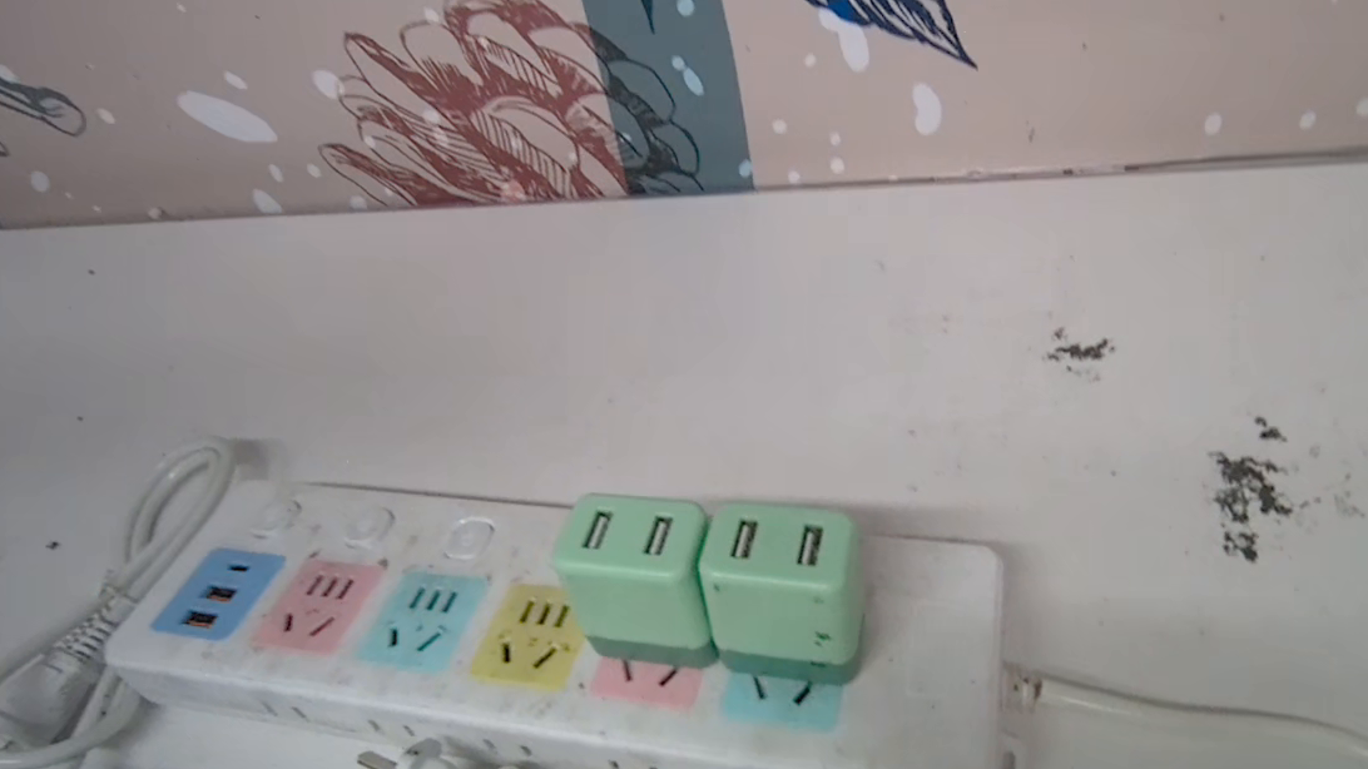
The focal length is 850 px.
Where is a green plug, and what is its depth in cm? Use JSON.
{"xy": [778, 565], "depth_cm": 21.9}
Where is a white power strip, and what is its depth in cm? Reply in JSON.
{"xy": [361, 611], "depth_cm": 28.8}
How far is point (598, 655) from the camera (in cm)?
26.3
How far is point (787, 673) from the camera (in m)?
0.243
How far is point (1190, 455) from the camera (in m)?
0.324
